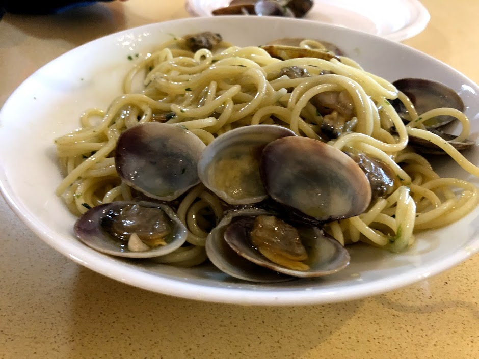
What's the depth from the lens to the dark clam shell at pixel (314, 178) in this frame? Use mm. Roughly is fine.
177

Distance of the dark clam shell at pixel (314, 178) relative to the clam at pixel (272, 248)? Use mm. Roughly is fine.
28

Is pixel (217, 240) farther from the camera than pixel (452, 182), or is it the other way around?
pixel (452, 182)

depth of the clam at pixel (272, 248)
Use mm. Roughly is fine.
170

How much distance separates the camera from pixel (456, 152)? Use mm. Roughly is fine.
206

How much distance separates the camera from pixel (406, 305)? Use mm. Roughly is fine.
187

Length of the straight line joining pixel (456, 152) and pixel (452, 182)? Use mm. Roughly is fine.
12

